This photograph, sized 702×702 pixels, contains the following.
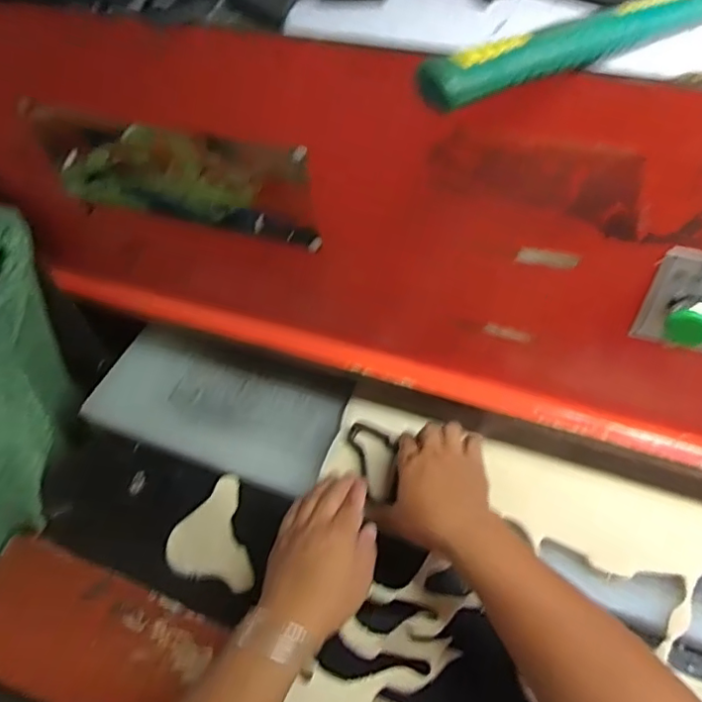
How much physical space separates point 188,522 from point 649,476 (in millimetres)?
477

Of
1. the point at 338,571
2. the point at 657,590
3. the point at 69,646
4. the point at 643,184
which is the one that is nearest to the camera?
the point at 643,184

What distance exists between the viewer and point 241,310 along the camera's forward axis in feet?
2.17

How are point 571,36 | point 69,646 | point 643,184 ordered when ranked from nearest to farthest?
1. point 571,36
2. point 643,184
3. point 69,646

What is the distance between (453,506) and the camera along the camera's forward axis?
469 mm

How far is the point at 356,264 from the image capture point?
0.68 meters

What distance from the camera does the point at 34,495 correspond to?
586 millimetres

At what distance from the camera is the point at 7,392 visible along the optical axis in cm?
56.5

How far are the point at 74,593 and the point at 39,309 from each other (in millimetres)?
307

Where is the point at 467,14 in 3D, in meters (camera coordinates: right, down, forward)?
(0.081, -0.233, 0.371)

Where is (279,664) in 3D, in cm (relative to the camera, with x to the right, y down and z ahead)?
(-5.1, 22.8, 42.6)

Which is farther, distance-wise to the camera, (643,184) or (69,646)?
(69,646)

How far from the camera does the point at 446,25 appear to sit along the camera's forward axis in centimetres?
36.8

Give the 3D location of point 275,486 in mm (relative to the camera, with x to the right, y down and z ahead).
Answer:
(-82, 149, 636)

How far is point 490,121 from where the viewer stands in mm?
344

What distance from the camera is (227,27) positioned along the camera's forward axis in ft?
1.25

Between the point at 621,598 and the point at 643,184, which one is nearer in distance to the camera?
the point at 643,184

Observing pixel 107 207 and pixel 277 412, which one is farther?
pixel 277 412

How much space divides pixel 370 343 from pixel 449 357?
102mm

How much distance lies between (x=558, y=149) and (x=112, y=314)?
62.5cm

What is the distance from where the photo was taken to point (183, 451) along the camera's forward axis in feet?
2.16

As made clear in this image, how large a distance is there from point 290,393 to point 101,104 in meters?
0.39

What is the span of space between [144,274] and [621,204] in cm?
48.0
